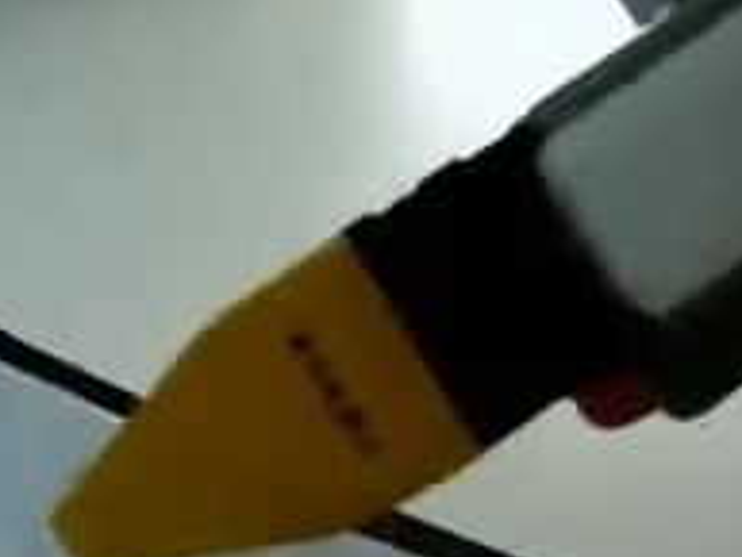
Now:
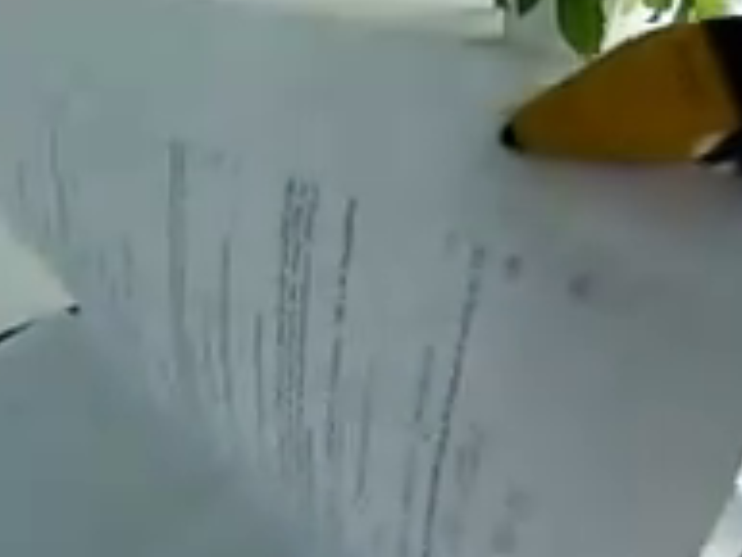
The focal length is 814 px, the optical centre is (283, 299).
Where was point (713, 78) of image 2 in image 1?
moved
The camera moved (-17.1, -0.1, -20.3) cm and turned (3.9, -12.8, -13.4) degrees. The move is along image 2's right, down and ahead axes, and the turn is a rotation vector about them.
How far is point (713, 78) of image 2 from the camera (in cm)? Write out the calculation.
Same point in image 1: it moved, so can't triangulate
Depth: about 14.6 cm
